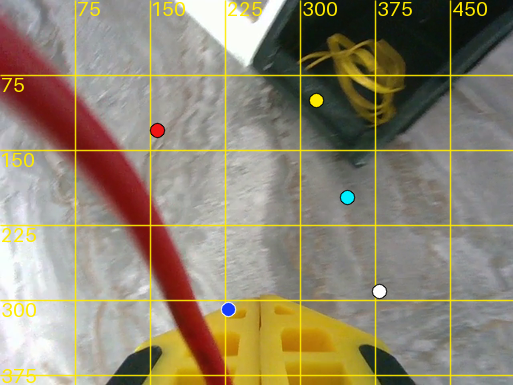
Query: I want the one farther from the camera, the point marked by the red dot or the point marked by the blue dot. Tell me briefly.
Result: The point marked by the red dot is further.
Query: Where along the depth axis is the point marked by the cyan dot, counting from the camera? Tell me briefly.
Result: Around 248 mm.
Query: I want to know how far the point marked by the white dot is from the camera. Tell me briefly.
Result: Somewhere near 226 mm.
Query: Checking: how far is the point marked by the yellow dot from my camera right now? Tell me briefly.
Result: It's 231 mm away.
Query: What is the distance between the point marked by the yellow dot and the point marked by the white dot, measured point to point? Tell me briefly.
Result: It comes to 147 mm.
